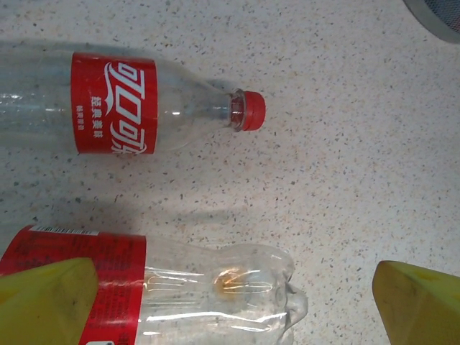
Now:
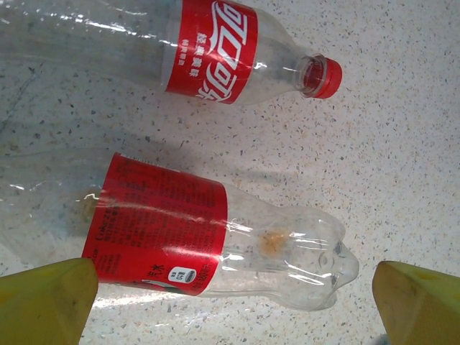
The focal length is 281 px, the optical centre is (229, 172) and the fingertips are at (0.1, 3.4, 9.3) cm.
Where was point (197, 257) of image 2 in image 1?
[111, 327]
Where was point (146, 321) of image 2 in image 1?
out of view
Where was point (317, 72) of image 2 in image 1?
[241, 106]
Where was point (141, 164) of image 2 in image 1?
[51, 235]
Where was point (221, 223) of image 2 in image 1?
[137, 284]
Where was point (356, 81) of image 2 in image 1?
[295, 104]
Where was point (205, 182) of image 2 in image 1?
[124, 241]
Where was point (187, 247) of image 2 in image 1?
[99, 319]
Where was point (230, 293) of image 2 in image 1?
out of view
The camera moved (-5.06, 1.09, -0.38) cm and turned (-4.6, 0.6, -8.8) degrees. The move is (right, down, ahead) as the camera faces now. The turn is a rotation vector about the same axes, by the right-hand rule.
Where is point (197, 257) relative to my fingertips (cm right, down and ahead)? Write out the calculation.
Same point in image 1: (111, 327)
Lens distortion: small
Without the rotation = (111, 327) rotated by (4.6, -0.6, 8.8) degrees = (92, 280)
Shift in x = 92 - 197 = -105 px
Pixels from centre = 92 - 229 = -137 px
Depth = (focal length * move right - pixels from centre * move ahead) / shift = (281 * (-5.06) - (-137) * (-0.38)) / (-105) = (-1421.86 - 52.06) / (-105) = -1473.92 / (-105) = 14.0 cm
Right of the camera = (x - centre x) * depth / focal length = (197 - 229) * 14.0 / 281 = -1.6 cm
Down from the camera = (y - centre y) * depth / focal length = (257 - 172) * 14.0 / 281 = 4.2 cm
From the fingertips = (right, down, depth) - fingertips = (-1.6, 4.2, 14.0) - (0.1, 3.4, 9.3) = (-1.7, 0.8, 4.7) cm
If I closed now, would that point be between the fingertips? no
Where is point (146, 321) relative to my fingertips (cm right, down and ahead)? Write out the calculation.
Same point in image 1: out of view, so can't triangulate
Estimated depth ≈ 19.6 cm
Right of the camera ≈ -5.9 cm
Down from the camera ≈ 10.6 cm
From the fingertips = (right, down, depth) - fingertips = (-5.9, 10.6, 19.6) - (0.1, 3.4, 9.3) = (-6.0, 7.2, 10.3) cm
If I closed now, would that point be between the fingertips? no
